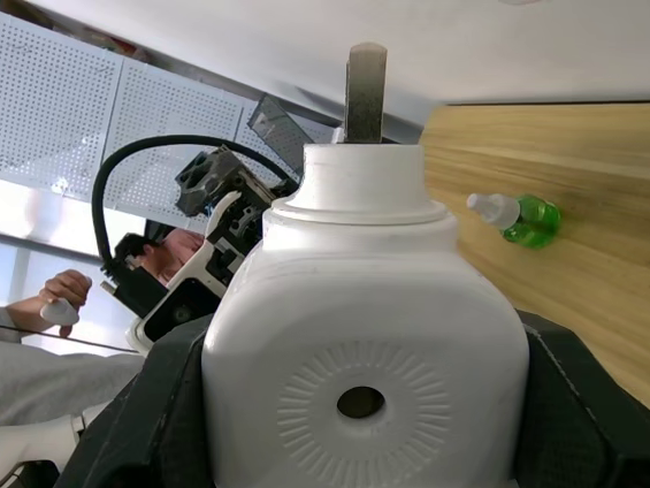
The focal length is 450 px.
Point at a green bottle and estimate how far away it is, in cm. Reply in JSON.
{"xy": [527, 219], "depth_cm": 36.9}
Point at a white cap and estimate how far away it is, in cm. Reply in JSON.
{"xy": [499, 210], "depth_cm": 36.1}
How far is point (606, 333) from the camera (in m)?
0.340
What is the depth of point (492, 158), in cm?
52.4
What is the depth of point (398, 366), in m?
0.074
